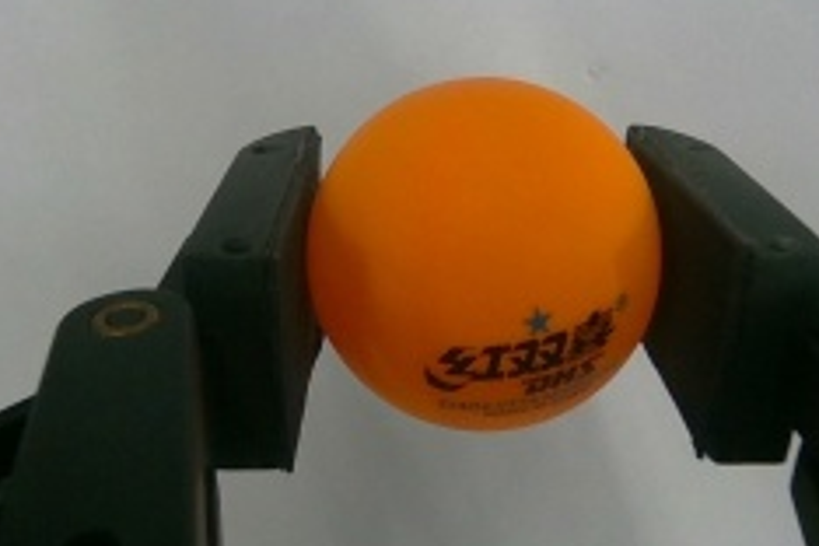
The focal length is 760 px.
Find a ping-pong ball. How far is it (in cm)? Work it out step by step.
Location: (484, 246)
Edges: (309, 253), (659, 253)
Size in pixels = 659 - 309 = 350 px
Real size: about 4.1 cm
Distance from the camera = focal length * real size / size in pixels = 760 * 4.1 / 350 = 8.9 cm
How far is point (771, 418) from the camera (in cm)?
8.1
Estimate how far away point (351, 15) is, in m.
0.178
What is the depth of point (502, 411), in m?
0.087
